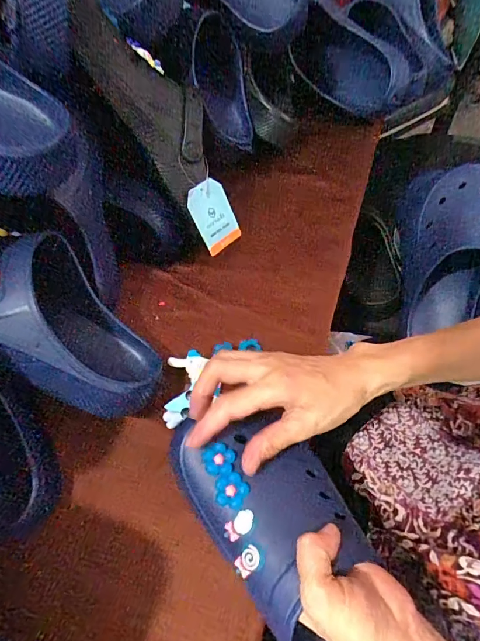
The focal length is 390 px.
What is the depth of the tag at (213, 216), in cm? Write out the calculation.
Endpoints: (199, 183), (229, 245)
Real size ≈ 8.0 cm
Apparent size = √((229 - 199)² + (245 - 183)²) = 69 px
Distance from the camera = focal length × real size / apparent size = 390 × 8.0 / 69 = 45.2 cm
